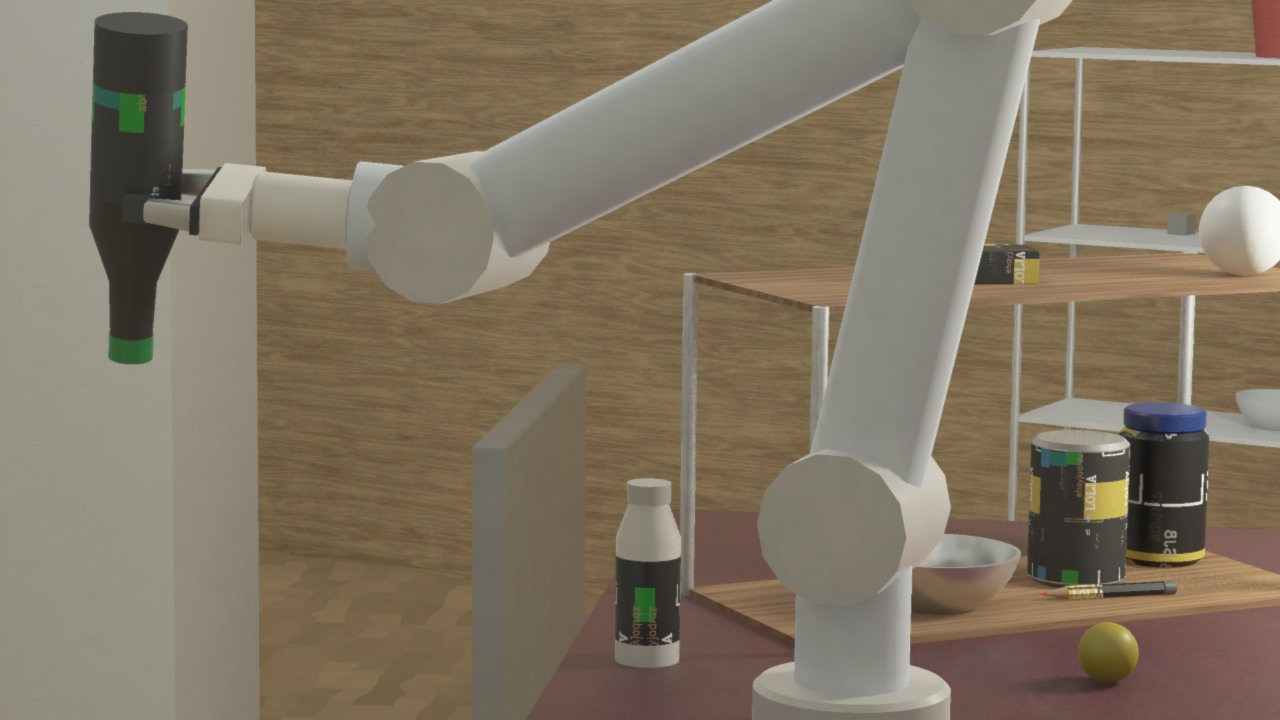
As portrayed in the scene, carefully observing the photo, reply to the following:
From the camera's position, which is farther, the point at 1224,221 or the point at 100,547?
the point at 100,547

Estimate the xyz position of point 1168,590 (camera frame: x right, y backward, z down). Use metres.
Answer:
(0.393, -2.222, 0.171)

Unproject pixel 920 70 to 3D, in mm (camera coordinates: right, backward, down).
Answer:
(164, -1746, -169)

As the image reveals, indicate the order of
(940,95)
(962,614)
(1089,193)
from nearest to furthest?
(940,95) → (962,614) → (1089,193)

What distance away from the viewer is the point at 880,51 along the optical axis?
177.1 centimetres

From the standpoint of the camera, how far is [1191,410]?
2324 millimetres

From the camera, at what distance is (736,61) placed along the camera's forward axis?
181.1cm

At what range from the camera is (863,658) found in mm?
1806

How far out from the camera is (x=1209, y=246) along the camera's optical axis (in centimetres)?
221.3

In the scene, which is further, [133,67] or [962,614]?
[962,614]

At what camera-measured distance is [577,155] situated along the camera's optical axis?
1876 mm

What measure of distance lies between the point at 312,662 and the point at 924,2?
3.12 m

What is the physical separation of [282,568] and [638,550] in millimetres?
3435

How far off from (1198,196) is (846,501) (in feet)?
9.41

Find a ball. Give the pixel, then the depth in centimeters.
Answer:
(1108, 652), 196.6 centimeters

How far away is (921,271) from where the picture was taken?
5.770ft

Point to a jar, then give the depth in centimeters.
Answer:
(1166, 483), 230.6 centimeters

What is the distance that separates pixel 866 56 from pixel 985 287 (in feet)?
1.32

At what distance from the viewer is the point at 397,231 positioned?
6.347 feet
